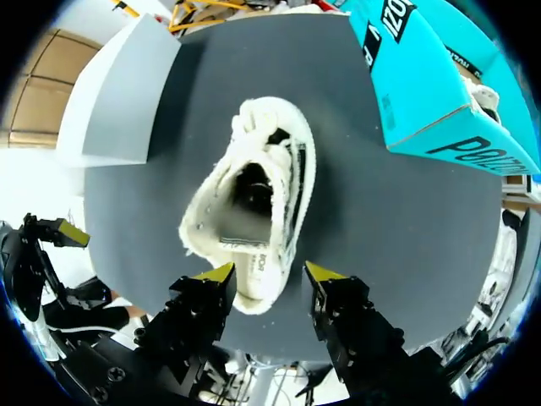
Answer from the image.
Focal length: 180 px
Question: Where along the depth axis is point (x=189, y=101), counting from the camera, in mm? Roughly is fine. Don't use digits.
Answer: Two hundred forty-nine millimetres.

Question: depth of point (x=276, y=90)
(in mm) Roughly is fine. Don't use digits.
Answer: Two hundred twenty millimetres.

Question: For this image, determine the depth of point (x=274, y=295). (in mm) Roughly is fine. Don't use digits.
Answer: One hundred seventy-nine millimetres.

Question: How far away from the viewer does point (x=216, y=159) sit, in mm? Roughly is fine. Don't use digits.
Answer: Two hundred forty-two millimetres.

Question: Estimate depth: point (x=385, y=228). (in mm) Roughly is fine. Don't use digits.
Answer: Two hundred one millimetres.

